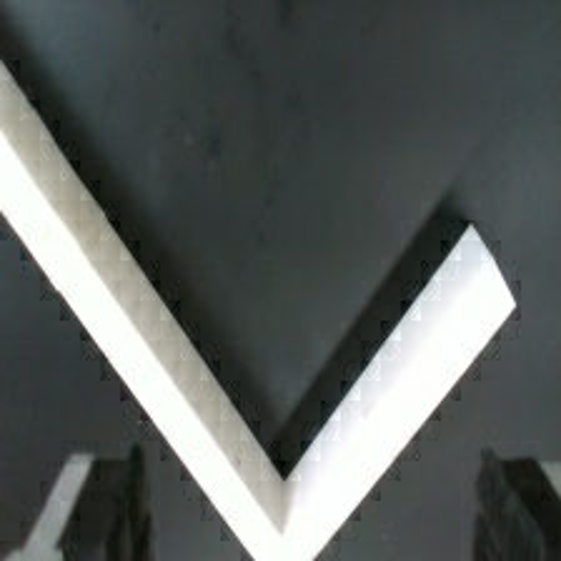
Could you work out the distance between the surface at x=93, y=149 and the surface at x=346, y=144?
Options: 67 centimeters | 14 centimeters | 31 centimeters | 7 centimeters
=> 14 centimeters
Determine the distance from the surface at x=437, y=264 to the surface at x=26, y=241.
Options: 12 centimeters | 23 centimeters | 3 centimeters | 6 centimeters
=> 23 centimeters
From where this photo was taken, how far away is the surface at x=93, y=149?
Options: 23 centimeters | 34 centimeters | 15 centimeters
=> 23 centimeters
camera to the surface at x=346, y=144 distance pls
Options: 34 centimeters | 22 centimeters
=> 22 centimeters
i need the depth for the surface at x=409, y=159
Options: 2 centimeters | 10 centimeters | 22 centimeters | 5 centimeters
=> 22 centimeters
I'd like the distance from the camera to the surface at x=401, y=364.
Options: 22 centimeters | 32 centimeters | 45 centimeters
=> 22 centimeters
From the camera, how far is the surface at x=437, y=264?
Options: 14 centimeters | 23 centimeters
=> 23 centimeters
